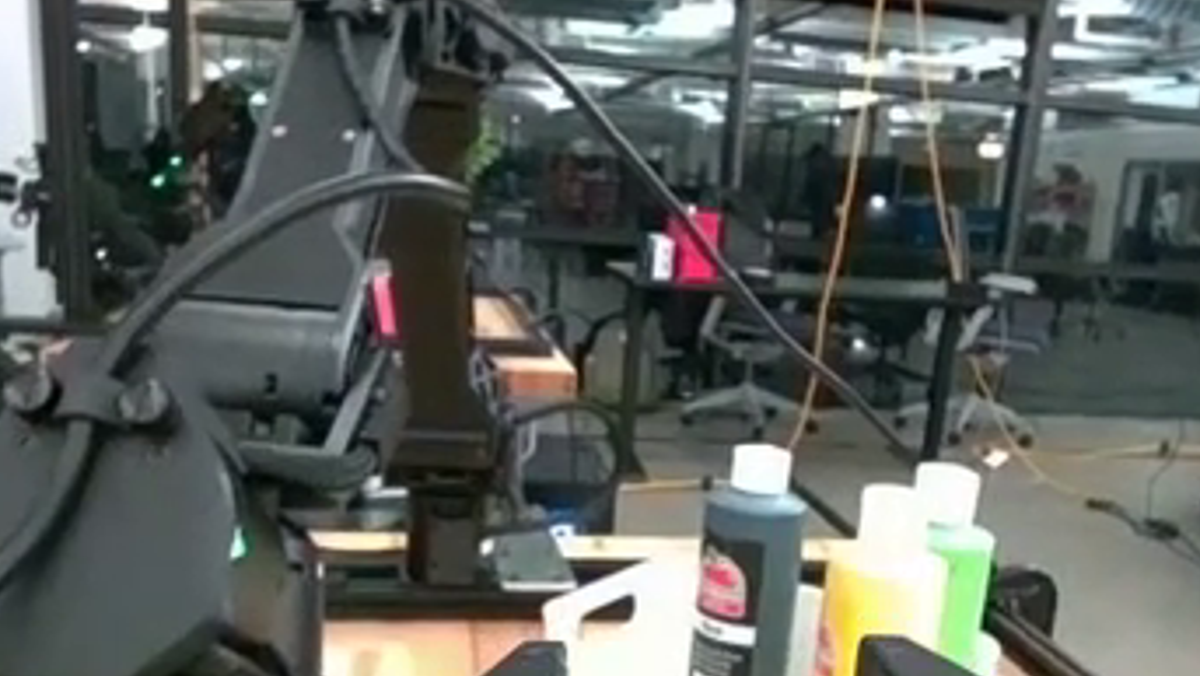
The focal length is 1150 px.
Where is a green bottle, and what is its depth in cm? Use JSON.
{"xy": [949, 485], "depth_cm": 51.4}
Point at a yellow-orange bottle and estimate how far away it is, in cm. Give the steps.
Position in the image: (886, 572)
Edges: (825, 612), (936, 627)
Span in the image = sqrt((936 - 825)**2 + (627 - 612)**2) = 112 px
Real span ~ 4.5 cm
Depth = focal length * real span / span in the image = 1150 * 4.5 / 112 = 46.2 cm
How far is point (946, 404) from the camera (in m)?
4.74
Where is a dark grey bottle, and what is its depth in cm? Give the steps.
Position in the image: (753, 513)
Edges: (701, 586), (795, 596)
Span in the image = sqrt((795 - 701)**2 + (596 - 586)**2) = 95 px
Real span ~ 4.5 cm
Depth = focal length * real span / span in the image = 1150 * 4.5 / 95 = 54.5 cm
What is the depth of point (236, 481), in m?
0.25
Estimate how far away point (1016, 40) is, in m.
4.61
